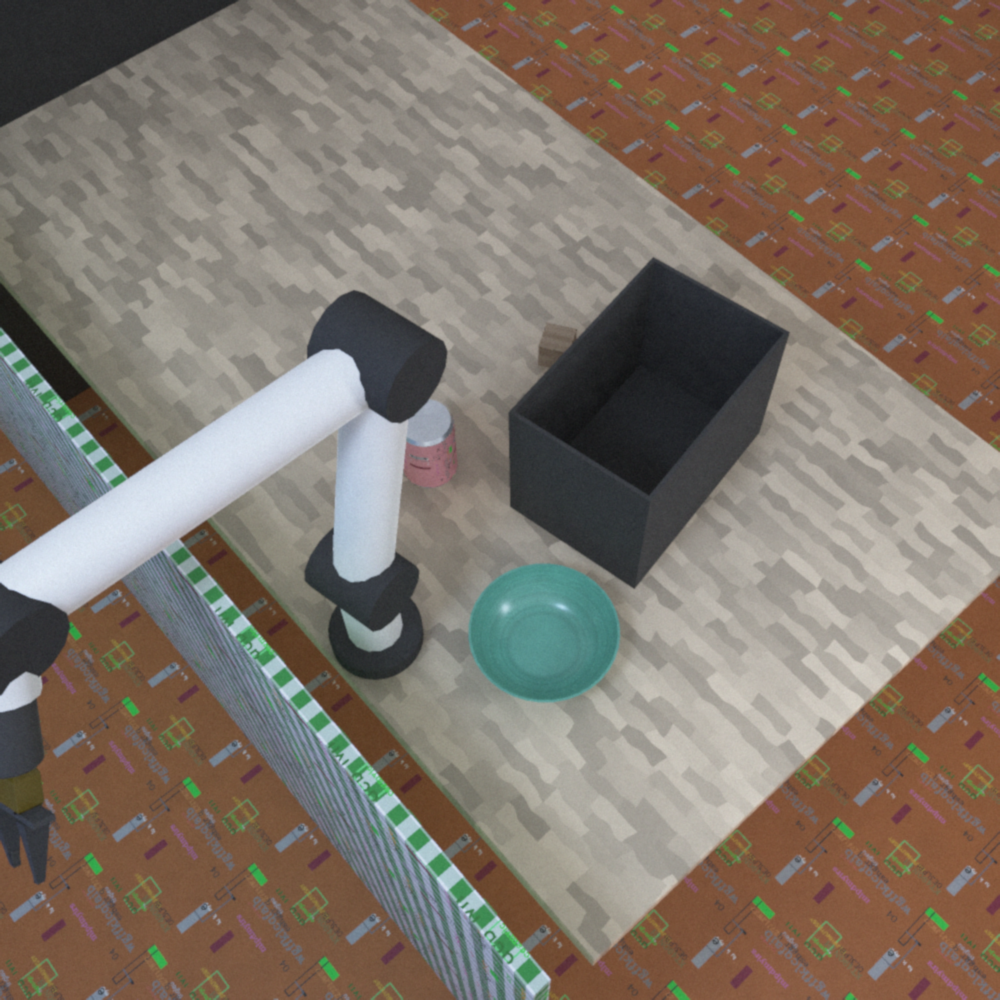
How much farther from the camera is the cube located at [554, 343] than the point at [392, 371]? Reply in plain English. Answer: 2.0 ft behind.
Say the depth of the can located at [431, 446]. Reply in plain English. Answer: Its depth is about 5.0 ft.
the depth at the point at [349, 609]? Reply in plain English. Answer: 4.4 ft from the camera.
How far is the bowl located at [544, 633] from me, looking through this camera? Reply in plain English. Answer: Estimated at 4.9 ft.
